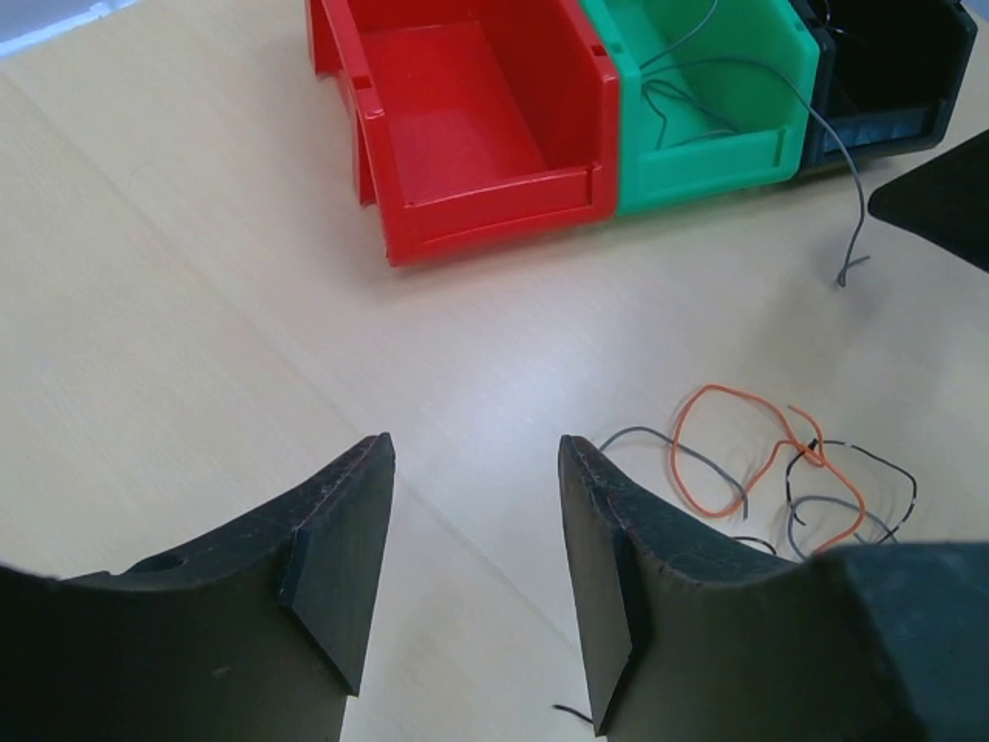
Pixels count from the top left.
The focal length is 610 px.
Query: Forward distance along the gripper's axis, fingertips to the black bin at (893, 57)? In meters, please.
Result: 0.333 meters
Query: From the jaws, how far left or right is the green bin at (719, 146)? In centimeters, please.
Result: right 12.2 centimeters
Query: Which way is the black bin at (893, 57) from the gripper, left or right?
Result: right
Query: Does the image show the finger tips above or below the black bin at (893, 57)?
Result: below
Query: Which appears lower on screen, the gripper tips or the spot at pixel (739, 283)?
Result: the gripper tips
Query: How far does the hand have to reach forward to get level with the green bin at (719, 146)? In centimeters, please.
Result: 21.1 centimeters
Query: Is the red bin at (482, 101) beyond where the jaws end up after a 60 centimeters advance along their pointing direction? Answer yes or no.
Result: no
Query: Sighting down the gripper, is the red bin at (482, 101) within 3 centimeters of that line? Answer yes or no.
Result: no
